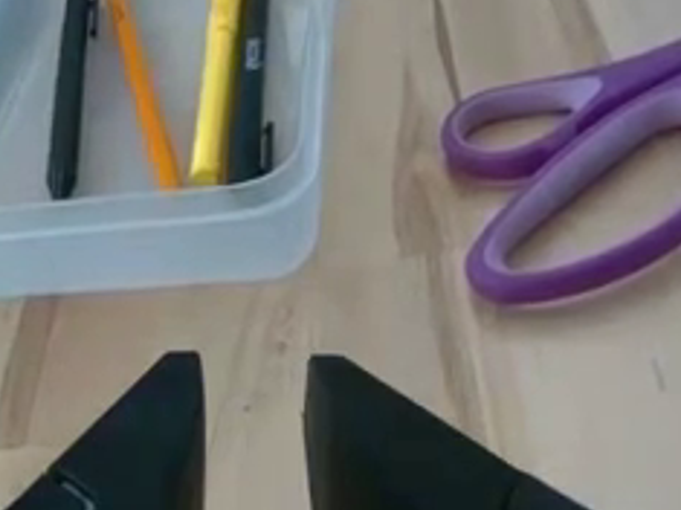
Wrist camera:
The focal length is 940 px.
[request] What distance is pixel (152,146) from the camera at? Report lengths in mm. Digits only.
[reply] 297
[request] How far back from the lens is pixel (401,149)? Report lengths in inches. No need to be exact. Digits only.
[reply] 11
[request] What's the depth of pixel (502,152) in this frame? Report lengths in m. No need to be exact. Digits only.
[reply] 0.26
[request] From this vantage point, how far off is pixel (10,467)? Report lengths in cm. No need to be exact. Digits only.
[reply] 23
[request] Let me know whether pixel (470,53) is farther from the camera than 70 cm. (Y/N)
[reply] N
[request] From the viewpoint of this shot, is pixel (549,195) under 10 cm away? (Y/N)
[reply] N
